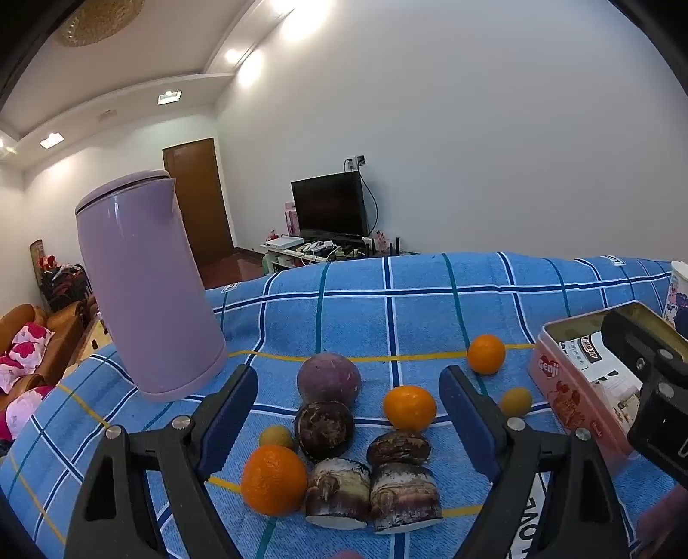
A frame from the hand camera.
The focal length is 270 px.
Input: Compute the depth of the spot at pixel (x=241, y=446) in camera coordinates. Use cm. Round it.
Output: 17 centimetres or so.
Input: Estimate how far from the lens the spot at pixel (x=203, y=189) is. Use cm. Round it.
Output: It's roughly 357 centimetres from the lens.
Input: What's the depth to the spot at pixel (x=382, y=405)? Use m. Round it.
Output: Roughly 0.19 metres.
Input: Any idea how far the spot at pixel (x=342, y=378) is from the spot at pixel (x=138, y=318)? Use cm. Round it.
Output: About 20 centimetres apart.
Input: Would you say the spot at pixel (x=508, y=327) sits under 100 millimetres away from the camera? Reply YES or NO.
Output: NO
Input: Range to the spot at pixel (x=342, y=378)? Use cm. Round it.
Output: The depth is 19 centimetres.
